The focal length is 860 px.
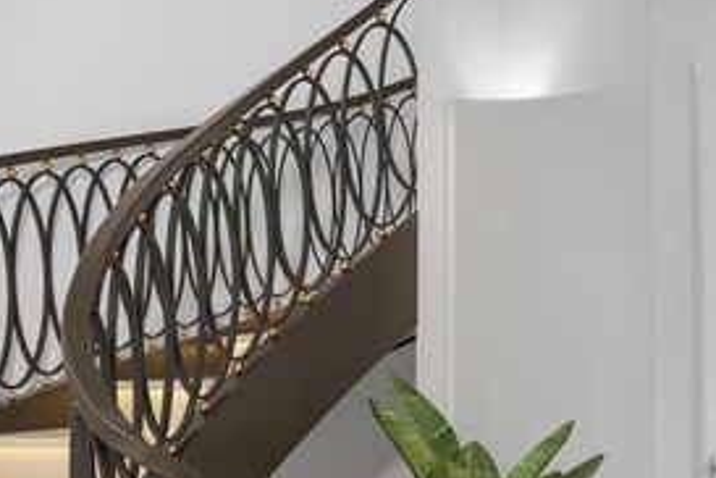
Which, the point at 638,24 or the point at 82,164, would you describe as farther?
the point at 82,164

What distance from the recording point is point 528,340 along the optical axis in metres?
2.92

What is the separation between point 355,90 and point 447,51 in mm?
1751

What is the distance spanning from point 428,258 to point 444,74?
0.66m

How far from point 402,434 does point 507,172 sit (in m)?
1.09

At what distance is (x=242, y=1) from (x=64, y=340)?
3217 millimetres

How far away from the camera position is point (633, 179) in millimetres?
2771

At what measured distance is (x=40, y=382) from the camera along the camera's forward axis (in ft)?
12.6

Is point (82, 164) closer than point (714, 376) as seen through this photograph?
No

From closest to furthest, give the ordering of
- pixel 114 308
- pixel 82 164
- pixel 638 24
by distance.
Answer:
pixel 114 308, pixel 638 24, pixel 82 164

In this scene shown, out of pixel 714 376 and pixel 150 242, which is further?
pixel 714 376

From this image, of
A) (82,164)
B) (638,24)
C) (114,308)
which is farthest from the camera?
(82,164)

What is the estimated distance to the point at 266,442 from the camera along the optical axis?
2.74m

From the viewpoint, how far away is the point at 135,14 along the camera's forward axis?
4.60m

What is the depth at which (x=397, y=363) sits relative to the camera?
4.52 meters

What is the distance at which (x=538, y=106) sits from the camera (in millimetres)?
2992

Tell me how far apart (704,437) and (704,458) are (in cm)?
7

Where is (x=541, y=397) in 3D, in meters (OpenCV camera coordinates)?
(0.63, 0.54, 2.87)

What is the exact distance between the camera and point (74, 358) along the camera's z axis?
205 cm

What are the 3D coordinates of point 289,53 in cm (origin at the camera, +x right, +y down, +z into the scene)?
(-37, -100, 494)

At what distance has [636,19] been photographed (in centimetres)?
287

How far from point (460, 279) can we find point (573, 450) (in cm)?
73

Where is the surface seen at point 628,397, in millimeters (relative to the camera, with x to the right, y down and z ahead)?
(868, 510, 2688)
